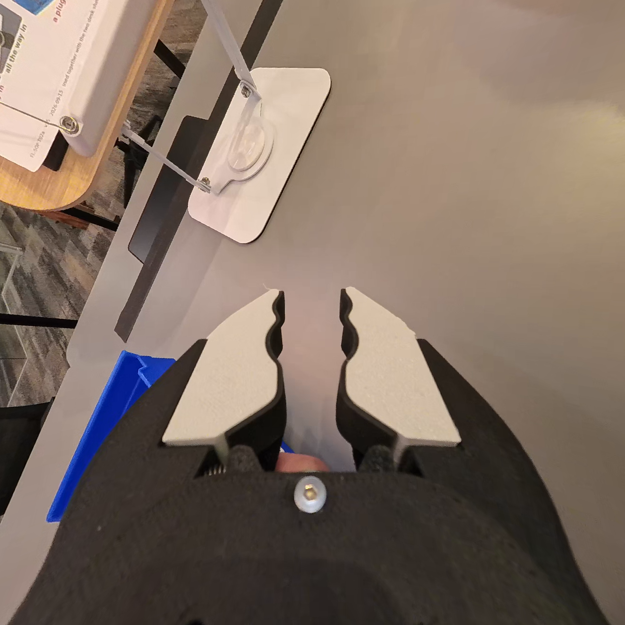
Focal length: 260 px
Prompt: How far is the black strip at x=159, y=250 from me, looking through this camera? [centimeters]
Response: ~43.1 cm

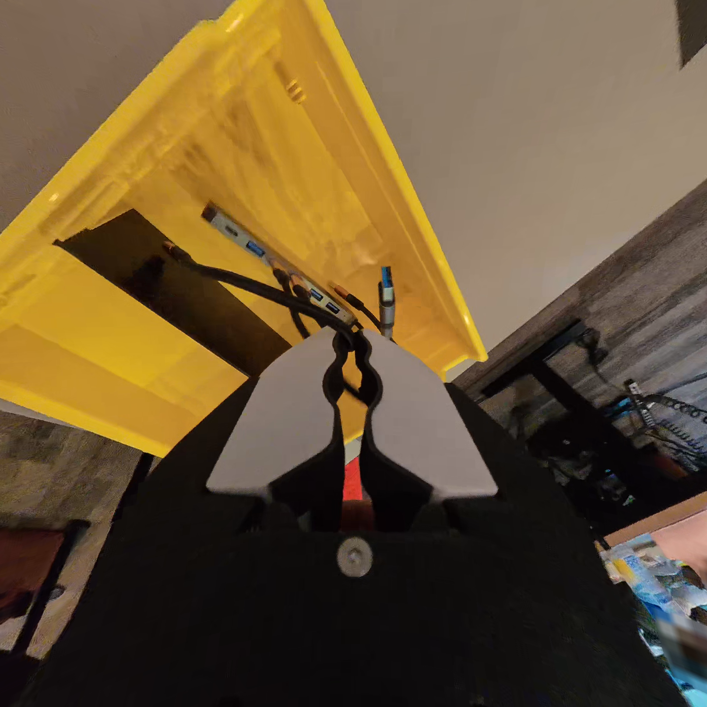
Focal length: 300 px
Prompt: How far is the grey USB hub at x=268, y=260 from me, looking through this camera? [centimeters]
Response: ~22.8 cm

